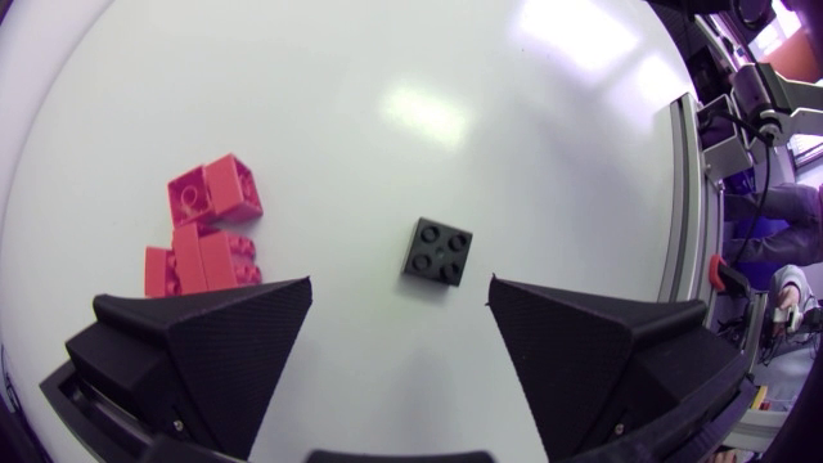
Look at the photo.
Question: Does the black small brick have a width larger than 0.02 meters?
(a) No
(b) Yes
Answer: (b)

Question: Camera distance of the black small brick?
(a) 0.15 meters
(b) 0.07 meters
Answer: (a)

